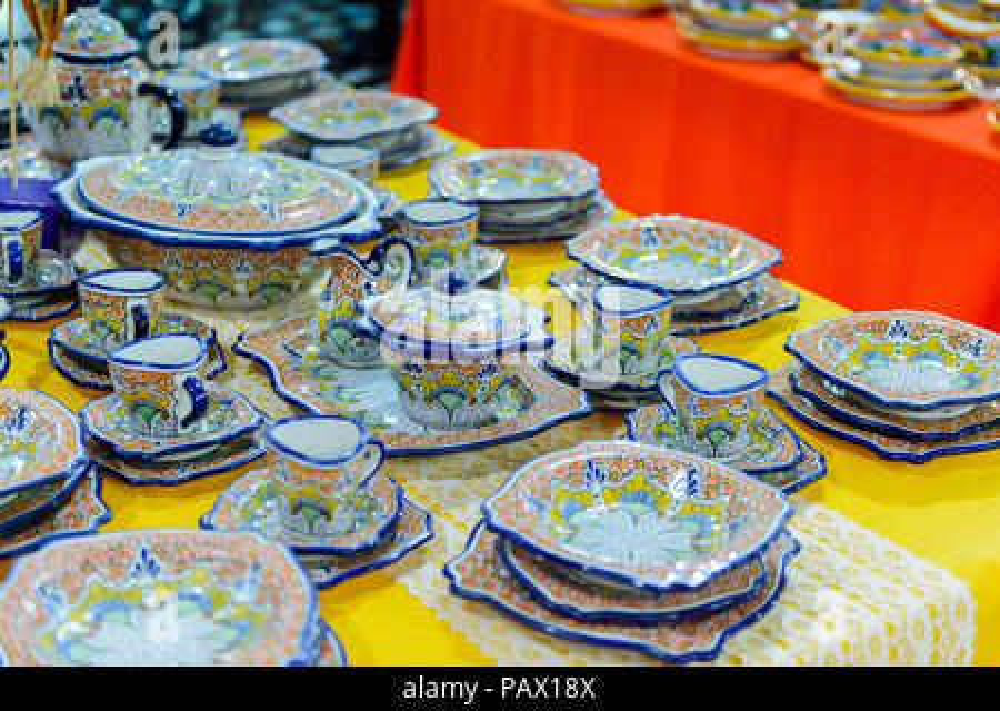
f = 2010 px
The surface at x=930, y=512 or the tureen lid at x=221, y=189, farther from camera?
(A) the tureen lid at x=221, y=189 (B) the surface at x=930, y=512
A
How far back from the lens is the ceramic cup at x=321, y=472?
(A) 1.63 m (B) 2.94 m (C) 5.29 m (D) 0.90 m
A
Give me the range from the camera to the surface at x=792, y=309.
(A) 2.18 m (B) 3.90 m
A
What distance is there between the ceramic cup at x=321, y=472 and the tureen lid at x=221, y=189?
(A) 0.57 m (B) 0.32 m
A
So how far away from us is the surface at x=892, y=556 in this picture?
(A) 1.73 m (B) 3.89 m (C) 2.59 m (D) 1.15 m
A
